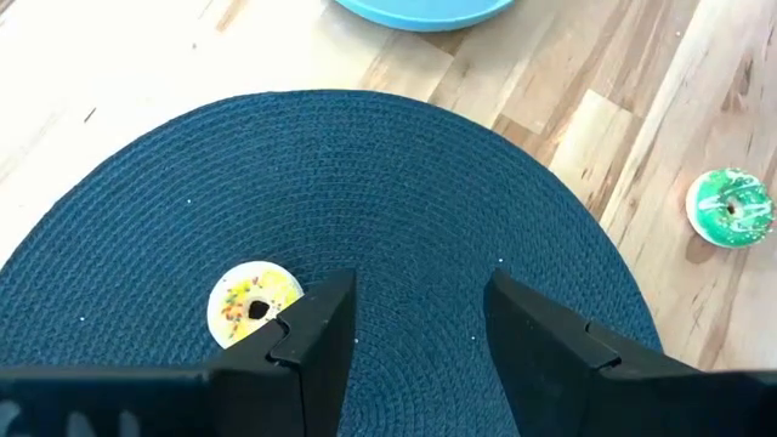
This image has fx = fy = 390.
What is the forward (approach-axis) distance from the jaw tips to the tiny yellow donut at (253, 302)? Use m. 0.086 m
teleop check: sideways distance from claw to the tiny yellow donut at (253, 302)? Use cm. 8.4 cm to the left
